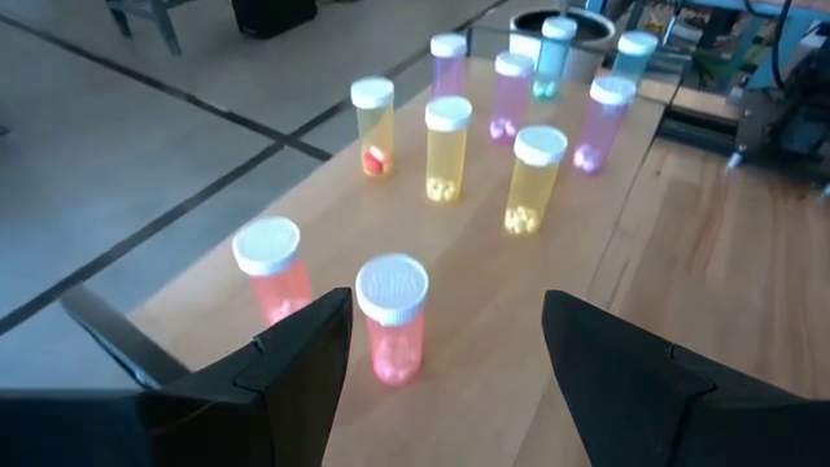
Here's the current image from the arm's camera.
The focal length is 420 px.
Operator: Must the gripper travel right to line up horizontally with the yellow bottle seen at (540, 147), which stays where it is?
a: Yes b: No
Robot: a
Operator: Seen in the photo, is the yellow bottle seen at (540, 147) positioned left or right of the pink bottle seen at (393, 279)?
a: right b: left
Robot: a
Operator: Which vertical image direction gets the gripper out of the way of the yellow bottle seen at (540, 147)?
a: down b: up
Robot: a
